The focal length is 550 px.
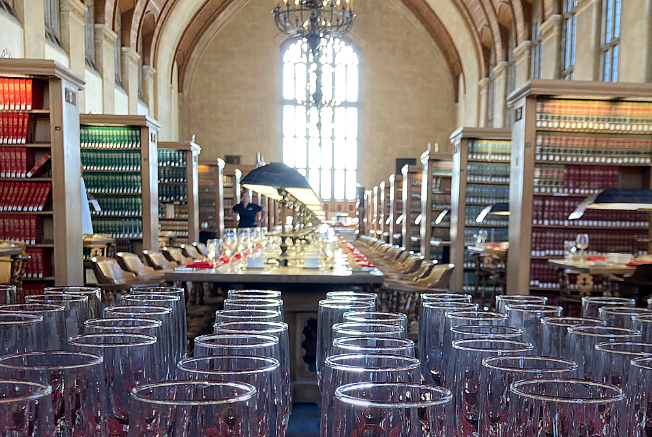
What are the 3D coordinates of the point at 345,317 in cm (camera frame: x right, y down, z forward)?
(5, 26, 143)

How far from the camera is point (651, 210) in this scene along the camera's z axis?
231 inches

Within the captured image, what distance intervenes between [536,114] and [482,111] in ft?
38.8

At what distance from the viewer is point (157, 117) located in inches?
691

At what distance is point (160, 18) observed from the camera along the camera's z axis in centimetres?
1714

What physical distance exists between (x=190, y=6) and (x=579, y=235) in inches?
637

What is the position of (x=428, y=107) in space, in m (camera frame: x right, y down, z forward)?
(3.90, -4.20, 20.86)

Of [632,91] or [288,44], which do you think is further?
[288,44]

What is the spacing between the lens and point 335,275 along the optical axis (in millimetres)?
4027

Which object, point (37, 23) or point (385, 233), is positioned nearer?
point (37, 23)

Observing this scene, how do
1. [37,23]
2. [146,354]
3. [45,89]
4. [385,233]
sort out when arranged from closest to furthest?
[146,354], [45,89], [37,23], [385,233]

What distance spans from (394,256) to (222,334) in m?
7.13

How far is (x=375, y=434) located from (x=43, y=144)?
19.2 ft

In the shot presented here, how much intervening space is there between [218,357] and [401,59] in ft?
69.1

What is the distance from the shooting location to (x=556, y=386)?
87cm

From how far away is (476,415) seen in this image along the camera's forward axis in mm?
1026

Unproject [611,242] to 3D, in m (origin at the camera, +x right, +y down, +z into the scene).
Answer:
(3.39, 0.28, 6.52)

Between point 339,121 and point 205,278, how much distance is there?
1753 centimetres

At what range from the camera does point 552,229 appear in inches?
258

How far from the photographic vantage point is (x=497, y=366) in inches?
36.7

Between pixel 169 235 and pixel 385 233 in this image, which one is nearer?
pixel 169 235

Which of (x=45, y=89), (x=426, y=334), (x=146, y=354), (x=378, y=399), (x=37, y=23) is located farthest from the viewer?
(x=37, y=23)

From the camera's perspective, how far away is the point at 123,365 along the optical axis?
3.28 ft
